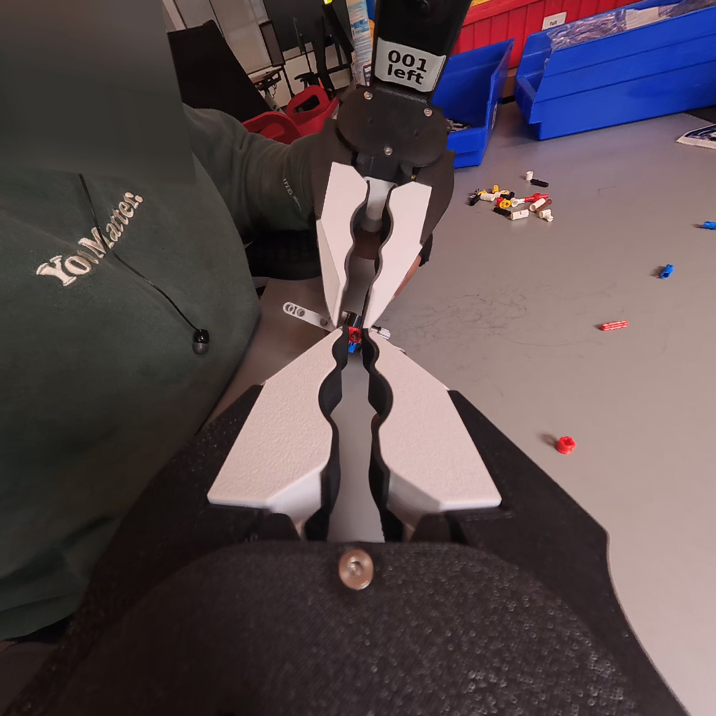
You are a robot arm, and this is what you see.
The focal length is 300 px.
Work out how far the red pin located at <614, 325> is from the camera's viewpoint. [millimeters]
Roughly 213 millimeters from the viewpoint.
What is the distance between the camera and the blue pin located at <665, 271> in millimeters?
Depth: 231 millimeters.
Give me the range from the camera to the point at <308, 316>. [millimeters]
Maybe 196 millimeters.
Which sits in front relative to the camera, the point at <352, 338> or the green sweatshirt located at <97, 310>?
Pretty sure it's the point at <352, 338>.
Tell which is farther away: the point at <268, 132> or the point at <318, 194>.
The point at <268, 132> is further away.
